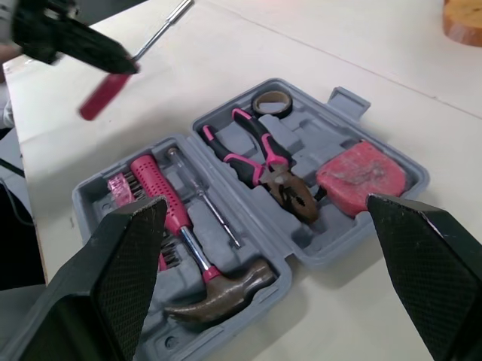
1. For a 0.03m opening, is the tape roll at [270, 99] narrow enough?
no
2. ok so the tape roll at [270, 99] and the slim driver at [208, 203], which one is further away from the camera in this shot
Reply in plain English.
It would be the tape roll.
3. From where this photo was taken, how far away is the hammer at [181, 233] (metres)? Reply in plain English.
The hammer at [181, 233] sits about 0.232m away.
